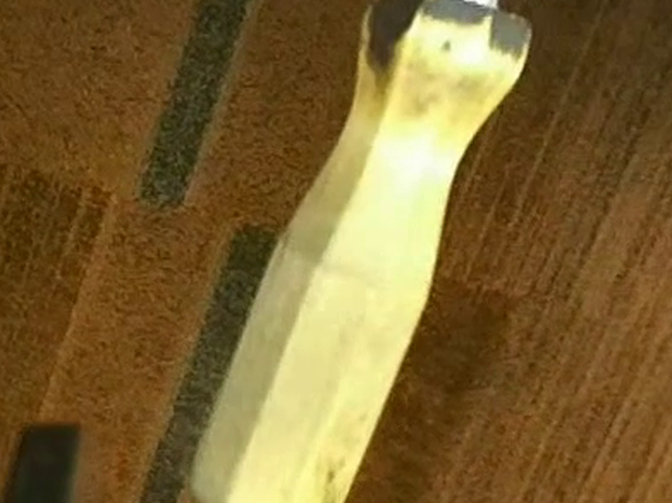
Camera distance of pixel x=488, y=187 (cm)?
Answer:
115.0 centimetres
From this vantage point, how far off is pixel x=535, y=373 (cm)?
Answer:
123.2 centimetres
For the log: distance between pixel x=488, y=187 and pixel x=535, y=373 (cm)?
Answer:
19.9 centimetres
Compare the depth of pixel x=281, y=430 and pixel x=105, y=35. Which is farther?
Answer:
pixel x=105, y=35
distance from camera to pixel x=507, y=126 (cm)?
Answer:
113.9 centimetres
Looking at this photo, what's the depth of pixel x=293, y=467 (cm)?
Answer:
26.5 centimetres
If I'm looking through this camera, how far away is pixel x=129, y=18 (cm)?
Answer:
101.3 centimetres
